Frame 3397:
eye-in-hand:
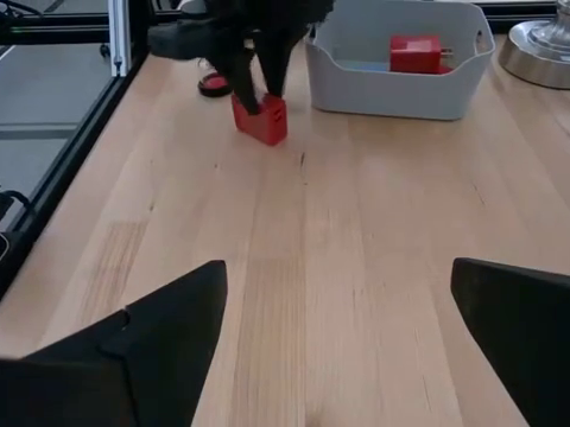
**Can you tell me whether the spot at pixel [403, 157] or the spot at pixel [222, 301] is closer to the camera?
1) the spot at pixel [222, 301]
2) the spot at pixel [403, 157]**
1)

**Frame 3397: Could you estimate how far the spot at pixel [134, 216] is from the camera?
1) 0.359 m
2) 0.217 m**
1)

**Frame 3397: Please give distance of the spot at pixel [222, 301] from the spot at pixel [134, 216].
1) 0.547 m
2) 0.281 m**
2)

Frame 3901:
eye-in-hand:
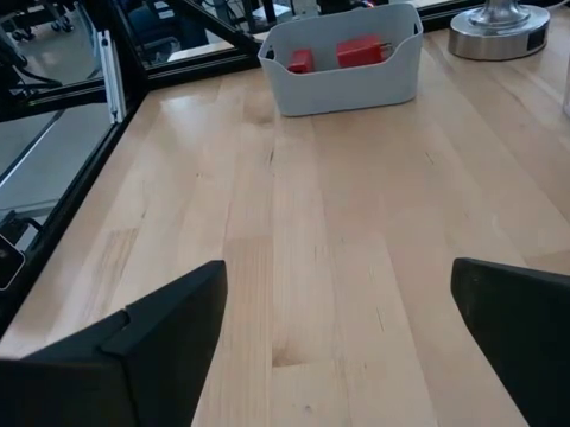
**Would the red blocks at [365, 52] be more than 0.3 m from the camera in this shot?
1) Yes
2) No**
1)

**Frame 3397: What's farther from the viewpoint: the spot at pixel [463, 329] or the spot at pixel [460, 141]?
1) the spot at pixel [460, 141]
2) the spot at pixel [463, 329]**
1)

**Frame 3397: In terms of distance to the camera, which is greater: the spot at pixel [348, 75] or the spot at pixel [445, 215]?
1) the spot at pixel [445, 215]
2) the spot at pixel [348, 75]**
2)

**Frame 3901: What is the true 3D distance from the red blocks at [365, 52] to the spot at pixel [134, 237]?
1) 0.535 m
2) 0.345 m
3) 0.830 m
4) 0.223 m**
2)

